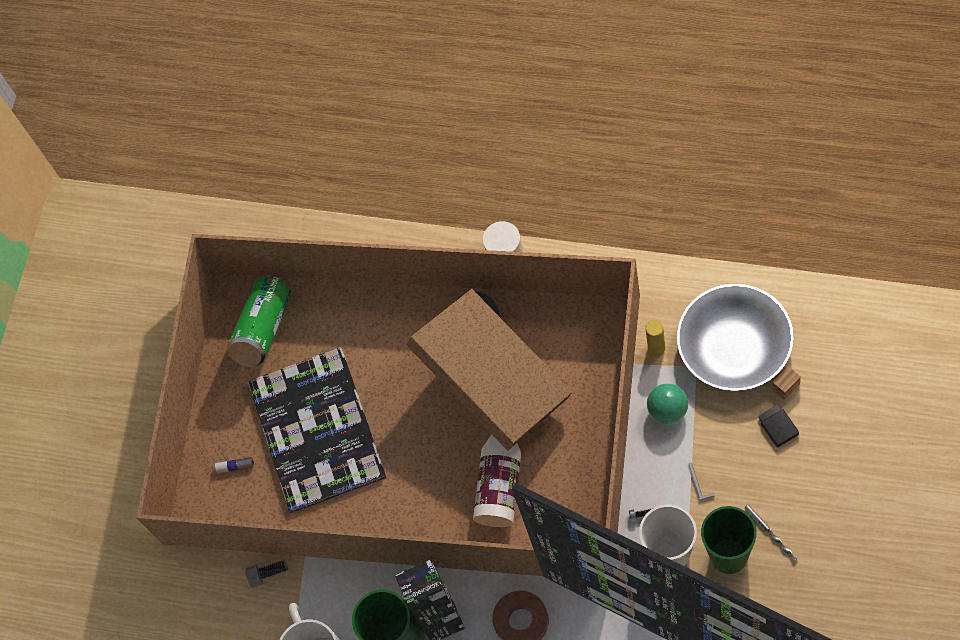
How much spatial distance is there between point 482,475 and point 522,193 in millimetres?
1306

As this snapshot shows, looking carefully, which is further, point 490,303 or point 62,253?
point 62,253

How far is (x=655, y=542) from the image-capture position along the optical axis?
94.50 inches

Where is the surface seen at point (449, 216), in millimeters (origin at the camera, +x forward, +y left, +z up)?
(3647, 59, 201)

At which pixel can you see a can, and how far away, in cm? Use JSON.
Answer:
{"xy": [259, 321], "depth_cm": 250.6}

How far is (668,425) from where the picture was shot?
2.467 metres

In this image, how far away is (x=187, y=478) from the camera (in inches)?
99.25

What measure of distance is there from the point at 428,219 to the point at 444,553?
54.25 inches

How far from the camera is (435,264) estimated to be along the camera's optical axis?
2.518m

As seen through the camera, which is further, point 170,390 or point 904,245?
point 904,245

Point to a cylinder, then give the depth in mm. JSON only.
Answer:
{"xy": [502, 237], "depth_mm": 2561}

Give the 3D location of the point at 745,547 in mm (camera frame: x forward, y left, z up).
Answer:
(2377, -336, -288)

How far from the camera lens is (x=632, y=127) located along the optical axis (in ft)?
12.049

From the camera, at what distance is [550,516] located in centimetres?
198.2

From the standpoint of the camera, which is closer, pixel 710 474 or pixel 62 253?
pixel 710 474

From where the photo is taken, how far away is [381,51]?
3814 mm

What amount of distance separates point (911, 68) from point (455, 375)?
1614mm

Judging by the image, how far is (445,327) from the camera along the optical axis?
2.435 m

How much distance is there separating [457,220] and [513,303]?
1098 mm
